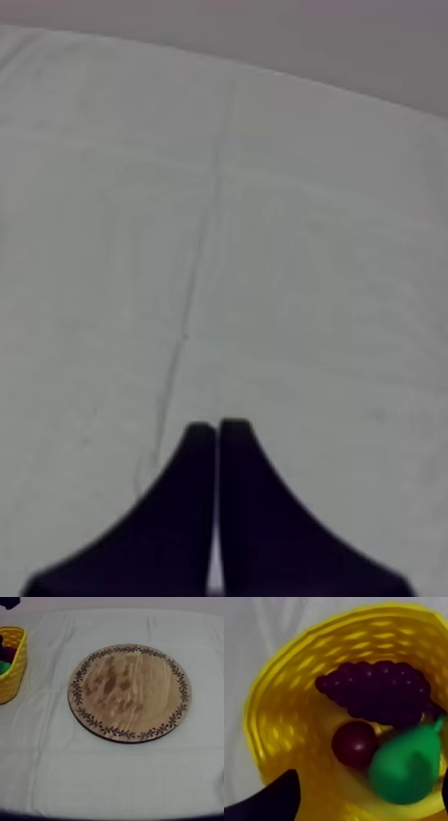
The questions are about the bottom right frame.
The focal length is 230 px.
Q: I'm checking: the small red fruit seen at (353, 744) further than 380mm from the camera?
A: No
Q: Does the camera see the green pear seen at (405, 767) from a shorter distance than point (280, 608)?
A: Yes
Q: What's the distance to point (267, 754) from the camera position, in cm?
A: I'd say 20cm.
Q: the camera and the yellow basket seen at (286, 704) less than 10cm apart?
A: No
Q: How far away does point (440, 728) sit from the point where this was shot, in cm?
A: It's 22cm away.
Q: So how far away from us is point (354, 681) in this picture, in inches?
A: 9in.
